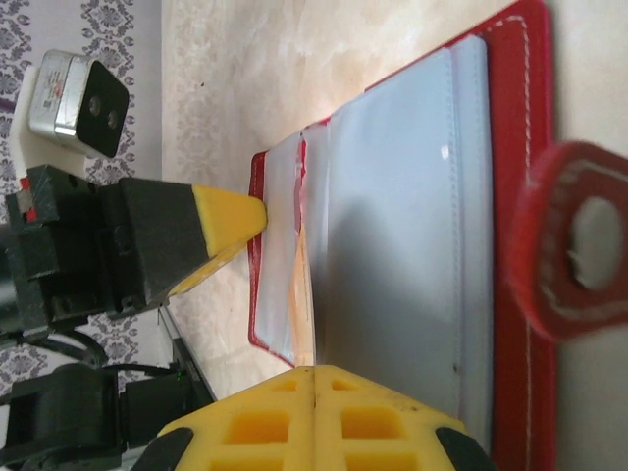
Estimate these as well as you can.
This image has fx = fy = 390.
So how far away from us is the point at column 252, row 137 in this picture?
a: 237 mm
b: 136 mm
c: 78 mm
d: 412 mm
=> a
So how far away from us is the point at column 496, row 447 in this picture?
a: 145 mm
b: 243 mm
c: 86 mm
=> c
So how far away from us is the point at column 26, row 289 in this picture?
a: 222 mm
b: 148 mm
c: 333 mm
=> b
